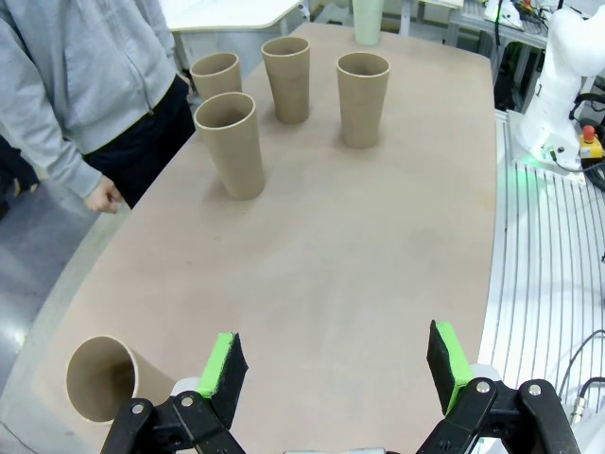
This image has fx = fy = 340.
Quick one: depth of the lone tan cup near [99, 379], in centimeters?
Somewhere near 29.4 cm.
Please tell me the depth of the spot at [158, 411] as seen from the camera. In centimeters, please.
8.9 cm from the camera.
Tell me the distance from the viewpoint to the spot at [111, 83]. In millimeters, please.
That's 579 mm.
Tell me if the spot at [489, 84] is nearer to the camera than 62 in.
Yes.
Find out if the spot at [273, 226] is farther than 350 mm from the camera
Yes.
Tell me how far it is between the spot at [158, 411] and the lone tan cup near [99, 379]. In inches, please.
11.2 in or so.
